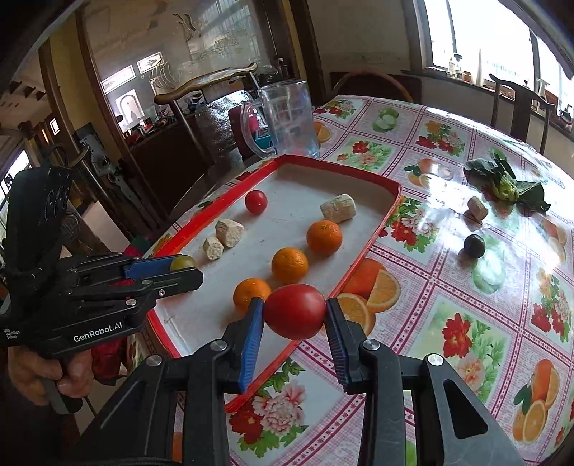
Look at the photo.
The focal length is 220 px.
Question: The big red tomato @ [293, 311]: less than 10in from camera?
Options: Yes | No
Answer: Yes

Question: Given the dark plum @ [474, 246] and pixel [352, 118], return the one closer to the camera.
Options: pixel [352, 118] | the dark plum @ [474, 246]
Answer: the dark plum @ [474, 246]

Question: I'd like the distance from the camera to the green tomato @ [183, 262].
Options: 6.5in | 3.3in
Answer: 6.5in

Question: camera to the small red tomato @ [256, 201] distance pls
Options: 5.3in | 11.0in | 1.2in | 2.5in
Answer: 11.0in

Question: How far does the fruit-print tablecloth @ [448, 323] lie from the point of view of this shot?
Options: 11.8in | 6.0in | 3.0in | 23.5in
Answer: 6.0in

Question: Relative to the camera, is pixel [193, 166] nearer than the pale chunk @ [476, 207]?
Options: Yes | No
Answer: No

